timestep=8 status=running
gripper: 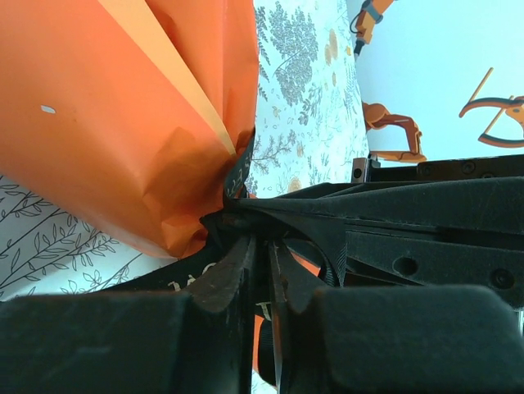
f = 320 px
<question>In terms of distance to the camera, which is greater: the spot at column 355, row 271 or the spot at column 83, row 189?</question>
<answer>The spot at column 355, row 271 is more distant.</answer>
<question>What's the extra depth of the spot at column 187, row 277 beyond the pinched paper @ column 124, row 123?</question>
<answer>About 0.021 metres further away.</answer>
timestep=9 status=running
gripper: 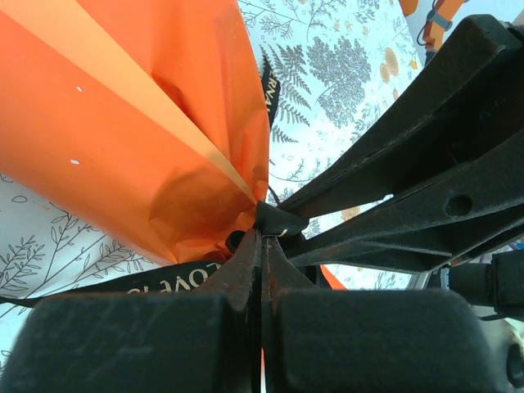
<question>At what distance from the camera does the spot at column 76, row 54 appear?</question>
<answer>It's roughly 0.135 metres from the lens.</answer>
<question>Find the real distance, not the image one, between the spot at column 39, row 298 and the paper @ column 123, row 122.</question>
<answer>Roughly 0.099 metres in a straight line.</answer>
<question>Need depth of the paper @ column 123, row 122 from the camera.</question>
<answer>Estimated at 0.146 metres.</answer>
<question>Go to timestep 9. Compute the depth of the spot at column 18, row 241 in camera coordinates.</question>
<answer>It's about 0.160 metres away.</answer>
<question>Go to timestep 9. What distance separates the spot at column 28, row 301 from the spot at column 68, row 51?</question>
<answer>Best guess: 0.121 metres.</answer>
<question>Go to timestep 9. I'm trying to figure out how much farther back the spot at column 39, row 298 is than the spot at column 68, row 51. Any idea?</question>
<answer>0.027 metres behind.</answer>
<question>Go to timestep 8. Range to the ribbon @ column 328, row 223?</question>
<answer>The ribbon @ column 328, row 223 sits about 0.133 metres away.</answer>
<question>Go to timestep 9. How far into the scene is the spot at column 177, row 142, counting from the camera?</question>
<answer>Looks like 0.162 metres.</answer>
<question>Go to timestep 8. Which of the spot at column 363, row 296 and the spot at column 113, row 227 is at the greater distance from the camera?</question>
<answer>The spot at column 113, row 227 is further.</answer>
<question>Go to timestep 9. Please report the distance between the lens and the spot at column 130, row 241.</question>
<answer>I'd say 0.158 metres.</answer>
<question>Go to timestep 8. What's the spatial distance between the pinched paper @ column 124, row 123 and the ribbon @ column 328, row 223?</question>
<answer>roughly 0.085 metres</answer>
